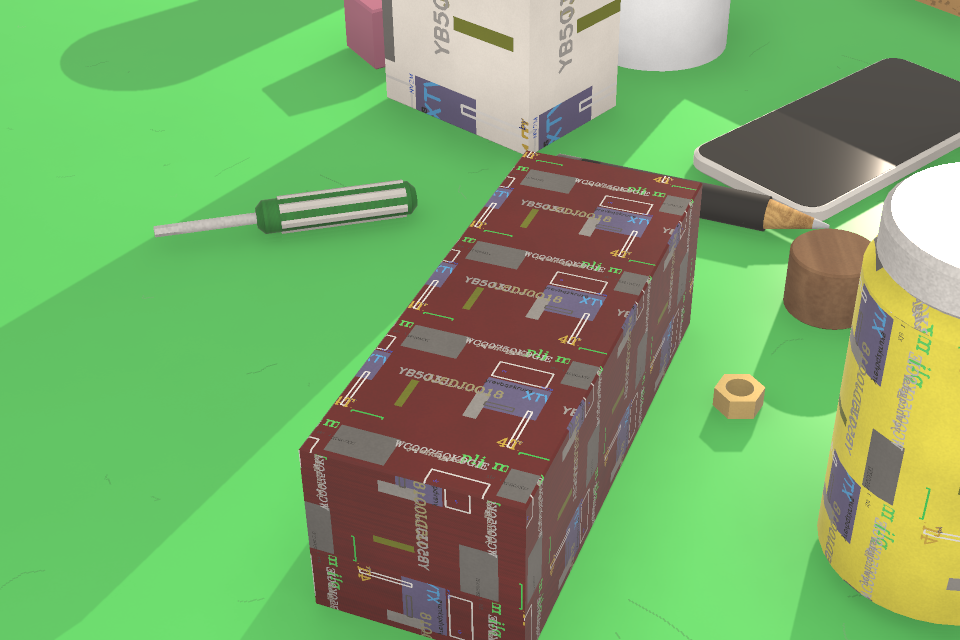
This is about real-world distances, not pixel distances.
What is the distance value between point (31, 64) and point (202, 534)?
386 millimetres

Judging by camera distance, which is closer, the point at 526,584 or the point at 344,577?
the point at 526,584

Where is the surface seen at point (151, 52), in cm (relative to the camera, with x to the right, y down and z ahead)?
(-17.8, -14.5, 77.6)

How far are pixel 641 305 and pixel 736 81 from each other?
30.1 centimetres

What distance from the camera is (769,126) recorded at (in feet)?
2.240

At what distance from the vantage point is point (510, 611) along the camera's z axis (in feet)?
1.366

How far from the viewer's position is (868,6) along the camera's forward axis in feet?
2.670

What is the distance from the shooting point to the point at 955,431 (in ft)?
1.284

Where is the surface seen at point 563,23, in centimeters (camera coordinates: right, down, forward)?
(3.8, -13.6, 65.7)

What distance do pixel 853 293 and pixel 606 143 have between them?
17.5cm

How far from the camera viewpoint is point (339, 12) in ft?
2.676

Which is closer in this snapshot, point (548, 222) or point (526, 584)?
point (526, 584)

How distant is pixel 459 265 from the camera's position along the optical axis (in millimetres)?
487

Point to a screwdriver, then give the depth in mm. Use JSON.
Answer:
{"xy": [314, 210], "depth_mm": 619}

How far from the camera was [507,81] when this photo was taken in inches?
26.14

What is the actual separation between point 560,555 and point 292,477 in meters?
0.108

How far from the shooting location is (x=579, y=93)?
2.261 ft

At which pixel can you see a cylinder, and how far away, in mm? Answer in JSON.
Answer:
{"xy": [824, 277], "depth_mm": 550}

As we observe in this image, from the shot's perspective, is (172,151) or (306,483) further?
(172,151)
